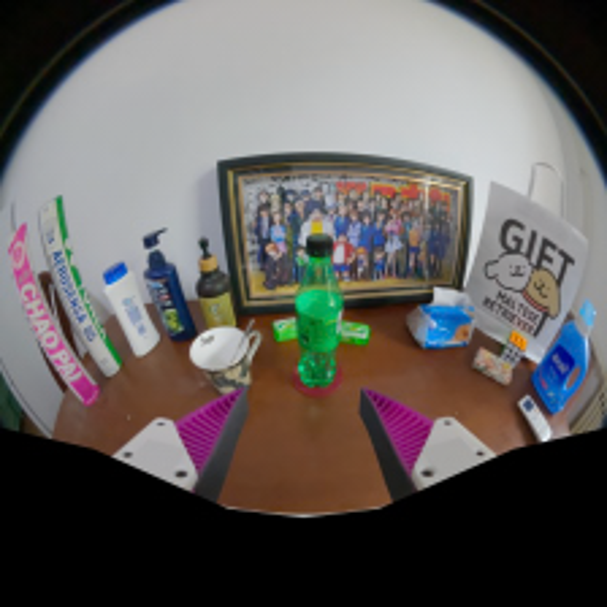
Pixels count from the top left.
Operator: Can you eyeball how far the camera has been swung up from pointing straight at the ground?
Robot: 55 deg
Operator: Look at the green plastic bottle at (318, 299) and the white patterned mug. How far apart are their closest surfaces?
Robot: 0.073 m
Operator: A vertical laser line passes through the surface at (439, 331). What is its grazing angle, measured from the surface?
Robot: 25 deg
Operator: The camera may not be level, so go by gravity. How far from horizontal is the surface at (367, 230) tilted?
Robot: 78 deg
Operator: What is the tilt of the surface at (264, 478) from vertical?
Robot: 90 deg
